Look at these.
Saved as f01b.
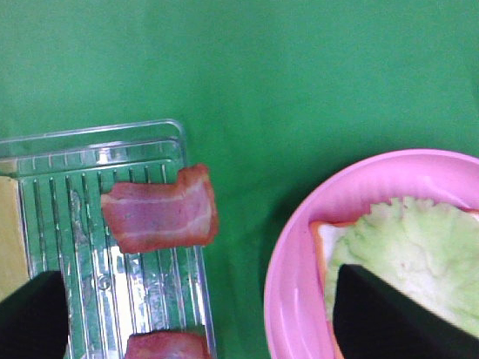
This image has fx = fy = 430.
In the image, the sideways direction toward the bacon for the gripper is left.
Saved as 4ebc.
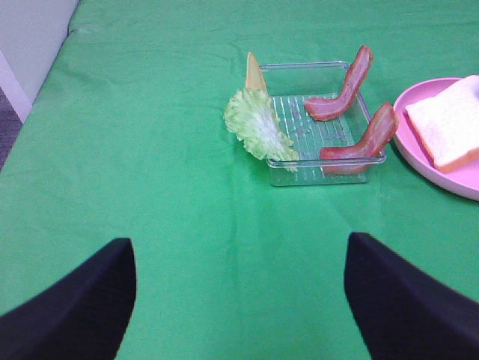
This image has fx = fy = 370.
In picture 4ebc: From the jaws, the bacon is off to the right as seen in the photo.
